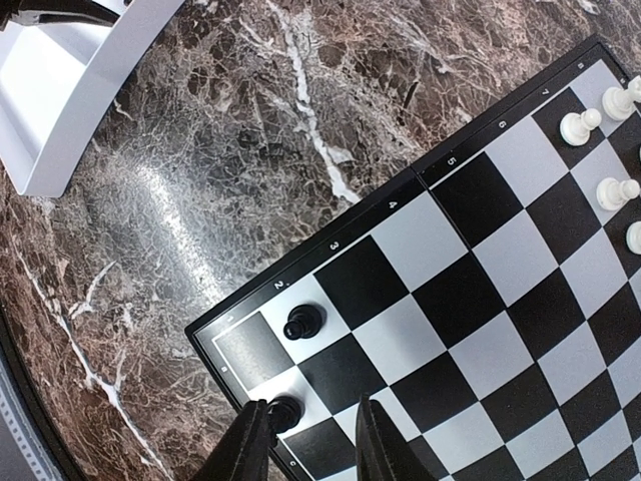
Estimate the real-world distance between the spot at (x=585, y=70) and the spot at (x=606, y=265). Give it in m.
Around 0.098 m.
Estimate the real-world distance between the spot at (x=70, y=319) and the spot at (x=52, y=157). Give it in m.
Around 0.122 m.
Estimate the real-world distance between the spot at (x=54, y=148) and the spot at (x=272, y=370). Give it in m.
Around 0.205 m.
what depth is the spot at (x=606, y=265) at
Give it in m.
Around 0.121 m.
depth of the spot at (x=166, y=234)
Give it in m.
Around 0.193 m.
